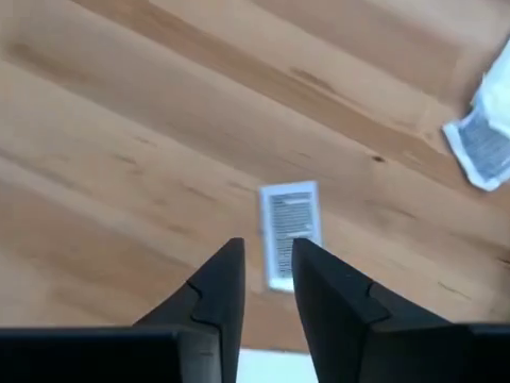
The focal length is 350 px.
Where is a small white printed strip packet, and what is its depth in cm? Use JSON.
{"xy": [290, 226], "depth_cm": 19.9}
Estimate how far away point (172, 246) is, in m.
0.191
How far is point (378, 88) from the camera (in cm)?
20.4
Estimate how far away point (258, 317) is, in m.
0.198
